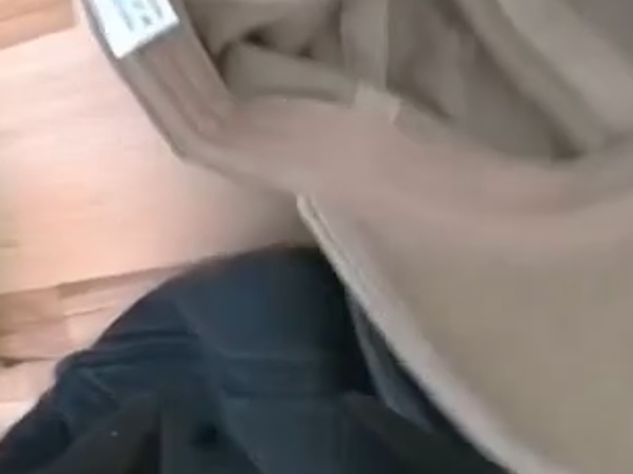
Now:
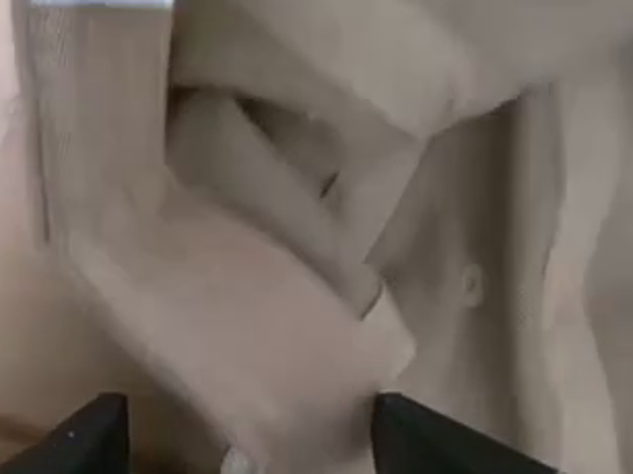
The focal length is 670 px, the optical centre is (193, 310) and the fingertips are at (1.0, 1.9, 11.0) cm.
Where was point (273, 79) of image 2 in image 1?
[245, 28]
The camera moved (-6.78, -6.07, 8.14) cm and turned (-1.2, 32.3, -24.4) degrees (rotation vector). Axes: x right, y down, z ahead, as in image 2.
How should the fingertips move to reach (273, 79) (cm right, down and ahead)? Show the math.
In image 1: (245, 28)
Lens distortion: small
With the camera's turn undone = (245, 28) rotated by (1.2, -32.3, 24.4) degrees = (-15, -43)
Shift in x = -15 − 273 = -288 px
Pixels from centre = -15 − 193 = -208 px
Depth = (focal length × move right − pixels from centre × move ahead) ÷ shift = (670 × (-6.78) − (-208) × 8.14) ÷ (-288) = (-4542.6 − (-1693.12)) ÷ (-288) = -2849.48 ÷ (-288) = 9.9 cm
Right of the camera = (x − centre x) × depth ÷ focal length = (273 − 193) × 9.9 ÷ 670 = 1.2 cm
Down from the camera = (y − centre y) × depth ÷ focal length = (79 − 310) × 9.9 ÷ 670 = -3.4 cm
Offset = (right, down, depth) − fingertips = (1.2, -3.4, 9.9) − (1.0, 1.9, 11.0) = (0.2, -5.3, -1.1) cm
Between the fingers? no
